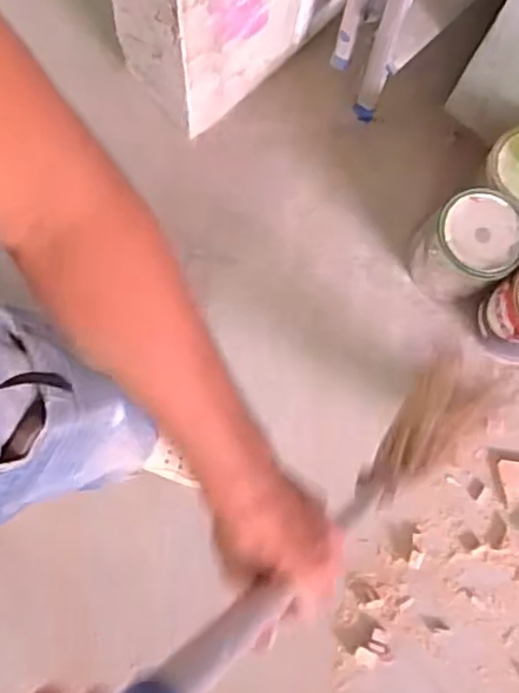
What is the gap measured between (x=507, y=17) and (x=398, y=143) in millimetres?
369

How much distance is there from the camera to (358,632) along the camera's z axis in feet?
4.131

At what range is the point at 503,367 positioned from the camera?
4.434ft

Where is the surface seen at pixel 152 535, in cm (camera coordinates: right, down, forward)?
(-19.0, 33.2, 128.7)

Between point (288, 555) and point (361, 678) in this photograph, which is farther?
point (361, 678)

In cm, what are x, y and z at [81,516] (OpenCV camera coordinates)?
(-31.9, 30.2, 130.0)

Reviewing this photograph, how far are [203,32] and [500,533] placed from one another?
1.012 metres

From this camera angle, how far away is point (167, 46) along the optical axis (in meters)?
1.129

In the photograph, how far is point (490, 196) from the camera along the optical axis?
1.209 m

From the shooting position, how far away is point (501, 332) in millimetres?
1232

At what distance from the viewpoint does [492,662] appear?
4.145 ft

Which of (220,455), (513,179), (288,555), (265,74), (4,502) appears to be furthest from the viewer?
(265,74)

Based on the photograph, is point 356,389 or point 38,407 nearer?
point 38,407

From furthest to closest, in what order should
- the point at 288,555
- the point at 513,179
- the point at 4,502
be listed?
the point at 513,179
the point at 4,502
the point at 288,555

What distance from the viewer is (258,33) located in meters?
1.227

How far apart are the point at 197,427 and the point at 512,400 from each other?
104.5 cm

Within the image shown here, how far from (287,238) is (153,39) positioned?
456 mm

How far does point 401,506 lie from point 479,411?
228mm

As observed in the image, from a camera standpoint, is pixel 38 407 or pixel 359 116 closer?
pixel 38 407

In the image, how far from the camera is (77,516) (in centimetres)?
130.0

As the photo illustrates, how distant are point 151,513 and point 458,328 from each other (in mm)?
671

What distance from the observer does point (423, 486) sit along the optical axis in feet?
4.303

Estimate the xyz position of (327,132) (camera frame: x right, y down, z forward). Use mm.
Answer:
(143, -449, 1450)
